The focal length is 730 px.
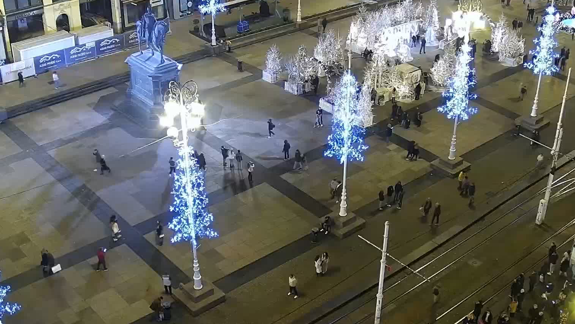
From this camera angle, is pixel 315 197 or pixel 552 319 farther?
pixel 315 197

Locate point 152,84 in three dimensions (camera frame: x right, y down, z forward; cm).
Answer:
(-819, -471, 4473)

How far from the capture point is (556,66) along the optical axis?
176ft

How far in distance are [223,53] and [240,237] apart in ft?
77.6

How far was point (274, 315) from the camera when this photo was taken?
1212 inches

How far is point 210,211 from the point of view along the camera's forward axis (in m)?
37.1

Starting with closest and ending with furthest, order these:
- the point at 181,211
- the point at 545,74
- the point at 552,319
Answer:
the point at 552,319, the point at 181,211, the point at 545,74

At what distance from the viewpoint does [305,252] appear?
3438 cm

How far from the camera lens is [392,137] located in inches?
1735

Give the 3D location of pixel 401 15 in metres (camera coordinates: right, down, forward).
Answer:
(8.63, -11.08, 55.48)

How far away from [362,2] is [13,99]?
107ft

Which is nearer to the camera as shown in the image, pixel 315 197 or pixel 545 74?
pixel 315 197

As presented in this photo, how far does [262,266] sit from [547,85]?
28.0 m

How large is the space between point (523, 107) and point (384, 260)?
2493cm

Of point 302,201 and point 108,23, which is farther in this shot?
point 108,23

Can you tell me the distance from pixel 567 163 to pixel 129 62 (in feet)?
88.6

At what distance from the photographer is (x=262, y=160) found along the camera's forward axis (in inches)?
1632

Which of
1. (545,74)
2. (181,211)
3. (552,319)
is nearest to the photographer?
(552,319)

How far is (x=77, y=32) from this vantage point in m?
53.9

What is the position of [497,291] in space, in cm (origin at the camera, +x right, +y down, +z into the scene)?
(921, 566, 3220)

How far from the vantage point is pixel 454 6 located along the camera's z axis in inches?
2613

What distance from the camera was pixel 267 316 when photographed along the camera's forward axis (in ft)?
101

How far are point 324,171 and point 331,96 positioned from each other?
8.09 metres
